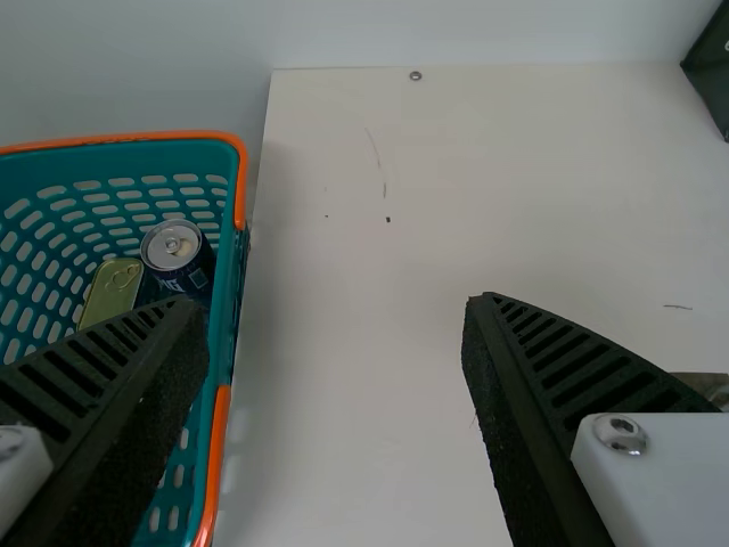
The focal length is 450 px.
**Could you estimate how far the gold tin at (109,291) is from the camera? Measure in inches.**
19.5

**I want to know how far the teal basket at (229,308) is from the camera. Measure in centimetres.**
32.4

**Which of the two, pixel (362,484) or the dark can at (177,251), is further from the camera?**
dark can at (177,251)

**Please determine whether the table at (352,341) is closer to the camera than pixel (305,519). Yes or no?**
no

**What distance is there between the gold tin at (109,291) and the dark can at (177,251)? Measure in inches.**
6.4

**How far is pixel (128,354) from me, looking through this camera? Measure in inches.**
3.7

